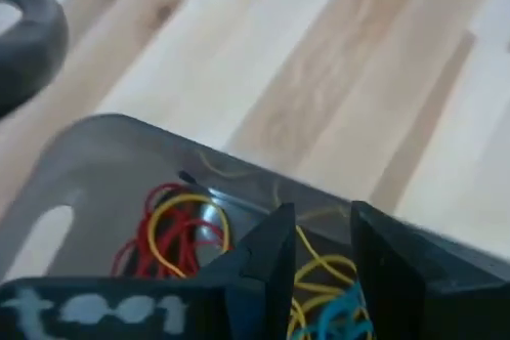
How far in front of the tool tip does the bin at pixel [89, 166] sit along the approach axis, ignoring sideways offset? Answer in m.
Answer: Approximately 0.094 metres.
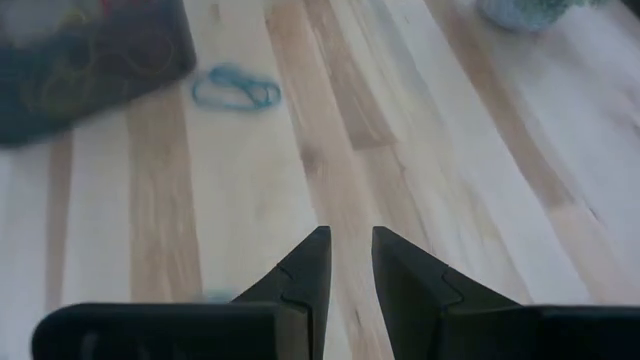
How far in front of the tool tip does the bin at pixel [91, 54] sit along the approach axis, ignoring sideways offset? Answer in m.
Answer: Approximately 0.152 metres.
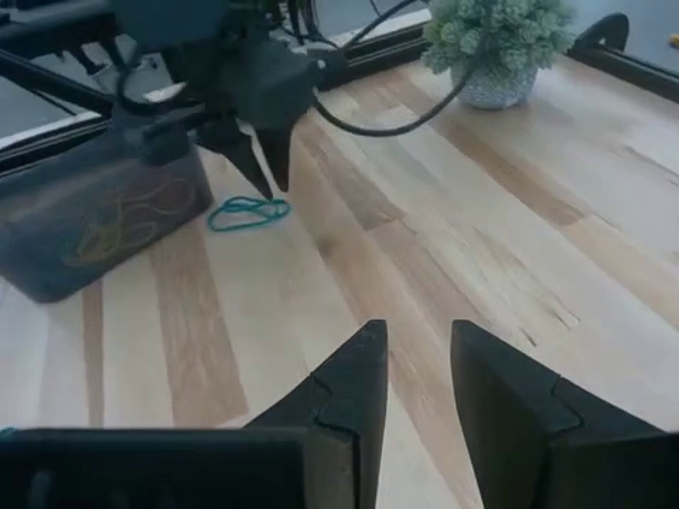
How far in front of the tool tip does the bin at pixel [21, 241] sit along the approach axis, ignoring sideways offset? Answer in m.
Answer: Approximately 0.228 metres.
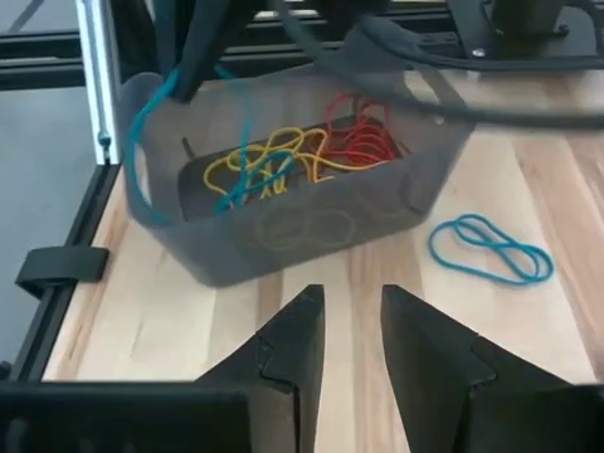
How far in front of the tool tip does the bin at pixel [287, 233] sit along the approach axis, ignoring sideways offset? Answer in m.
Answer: Approximately 0.130 metres.
